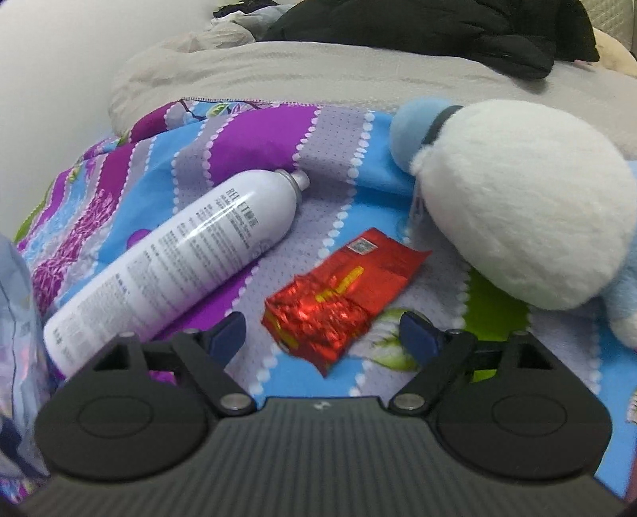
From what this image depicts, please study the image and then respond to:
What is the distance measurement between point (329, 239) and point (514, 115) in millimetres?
145

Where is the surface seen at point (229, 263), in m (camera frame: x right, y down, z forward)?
(-0.063, 0.012, 0.193)

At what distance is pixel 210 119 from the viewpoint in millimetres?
266

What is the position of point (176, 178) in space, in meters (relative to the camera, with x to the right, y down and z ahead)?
(-0.141, -0.064, 0.253)

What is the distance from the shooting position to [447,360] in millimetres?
73

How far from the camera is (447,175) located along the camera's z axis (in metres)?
0.138

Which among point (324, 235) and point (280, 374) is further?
point (324, 235)

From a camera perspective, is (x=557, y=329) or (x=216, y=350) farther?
(x=557, y=329)

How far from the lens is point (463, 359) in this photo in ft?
0.236

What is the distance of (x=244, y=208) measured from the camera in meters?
0.194

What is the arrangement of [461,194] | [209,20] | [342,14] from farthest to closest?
[209,20] → [342,14] → [461,194]

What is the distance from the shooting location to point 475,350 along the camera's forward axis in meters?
0.080

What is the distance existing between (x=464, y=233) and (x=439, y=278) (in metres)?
0.042

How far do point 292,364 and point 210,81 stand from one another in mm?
390

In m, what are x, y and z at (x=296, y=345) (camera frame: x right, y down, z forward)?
(-0.014, 0.053, 0.150)

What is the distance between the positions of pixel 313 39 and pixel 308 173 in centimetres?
30.1

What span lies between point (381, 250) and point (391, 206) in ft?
0.165

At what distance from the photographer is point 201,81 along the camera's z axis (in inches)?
14.63

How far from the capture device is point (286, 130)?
23.1 cm

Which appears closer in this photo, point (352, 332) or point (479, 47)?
point (352, 332)

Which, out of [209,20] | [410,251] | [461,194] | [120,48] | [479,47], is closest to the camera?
[461,194]

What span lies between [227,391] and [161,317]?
0.138 metres

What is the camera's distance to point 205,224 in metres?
0.182
